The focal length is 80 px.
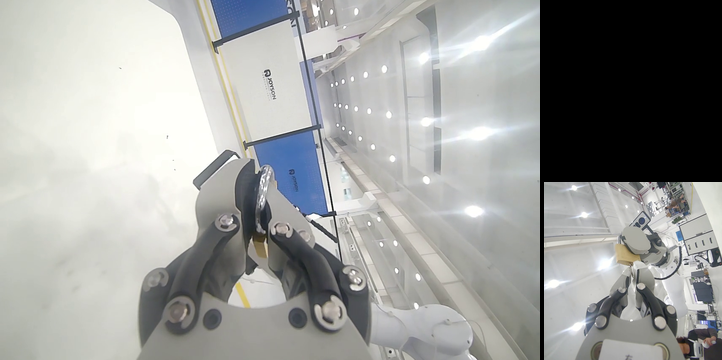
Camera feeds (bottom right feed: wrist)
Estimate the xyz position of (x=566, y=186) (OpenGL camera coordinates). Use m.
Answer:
(-2.317, 2.956, -2.244)

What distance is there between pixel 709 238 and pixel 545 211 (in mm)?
3988

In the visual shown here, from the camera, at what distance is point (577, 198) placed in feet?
8.422

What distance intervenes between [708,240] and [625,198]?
516.0cm

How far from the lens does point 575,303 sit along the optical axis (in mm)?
2264

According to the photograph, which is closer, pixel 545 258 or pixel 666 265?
pixel 666 265

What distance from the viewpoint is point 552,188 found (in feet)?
6.194

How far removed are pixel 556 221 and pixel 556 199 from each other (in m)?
0.763

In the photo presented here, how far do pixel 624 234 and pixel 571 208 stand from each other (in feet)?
12.162

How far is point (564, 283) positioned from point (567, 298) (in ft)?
1.375

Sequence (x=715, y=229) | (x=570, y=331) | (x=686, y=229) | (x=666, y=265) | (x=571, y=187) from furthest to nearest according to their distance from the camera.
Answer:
1. (x=571, y=187)
2. (x=570, y=331)
3. (x=686, y=229)
4. (x=715, y=229)
5. (x=666, y=265)

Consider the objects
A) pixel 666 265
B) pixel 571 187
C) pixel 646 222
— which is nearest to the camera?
pixel 646 222

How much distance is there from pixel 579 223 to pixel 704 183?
11.183 feet

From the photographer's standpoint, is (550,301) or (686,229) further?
(550,301)

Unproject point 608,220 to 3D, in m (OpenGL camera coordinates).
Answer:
(-1.077, 2.284, -3.424)

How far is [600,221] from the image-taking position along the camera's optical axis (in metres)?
3.243

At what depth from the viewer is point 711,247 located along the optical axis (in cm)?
140.2

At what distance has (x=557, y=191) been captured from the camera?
2.012 metres

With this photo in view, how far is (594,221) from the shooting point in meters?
3.046

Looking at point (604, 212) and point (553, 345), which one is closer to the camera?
point (553, 345)

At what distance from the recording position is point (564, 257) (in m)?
2.128

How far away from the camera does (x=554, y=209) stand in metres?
1.996

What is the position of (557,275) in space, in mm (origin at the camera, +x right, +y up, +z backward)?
(-1991, -133, -1960)
